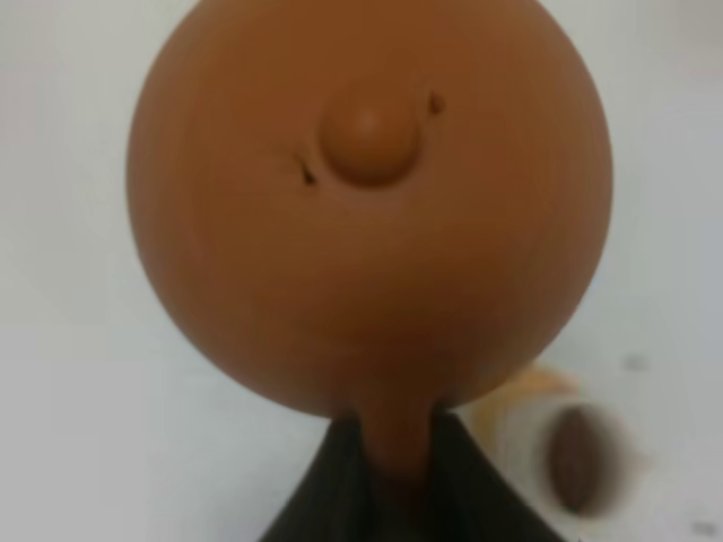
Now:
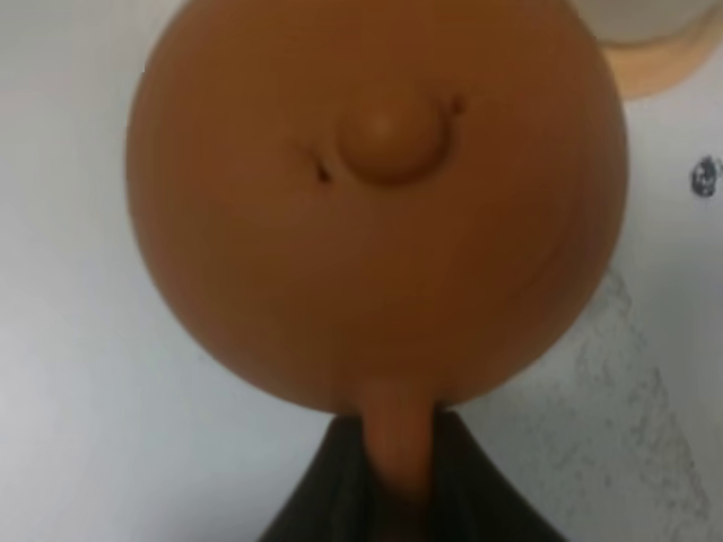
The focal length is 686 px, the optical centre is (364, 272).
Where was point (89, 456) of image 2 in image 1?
out of view
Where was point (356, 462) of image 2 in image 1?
on the gripper
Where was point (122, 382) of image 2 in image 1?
out of view
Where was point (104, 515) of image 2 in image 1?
out of view
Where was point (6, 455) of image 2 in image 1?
out of view
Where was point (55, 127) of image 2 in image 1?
out of view
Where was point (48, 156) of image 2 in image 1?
out of view
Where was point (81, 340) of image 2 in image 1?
out of view
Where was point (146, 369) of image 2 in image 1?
out of view
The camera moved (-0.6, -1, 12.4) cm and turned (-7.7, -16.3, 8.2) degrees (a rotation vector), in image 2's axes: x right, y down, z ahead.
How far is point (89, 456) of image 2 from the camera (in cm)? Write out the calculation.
Same point in image 1: out of view, so can't triangulate
Depth by eye ≈ 15.9 cm
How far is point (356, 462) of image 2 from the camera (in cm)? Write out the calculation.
Same point in image 1: it moves with the camera, so can't triangulate
Depth by eye ≈ 9.8 cm
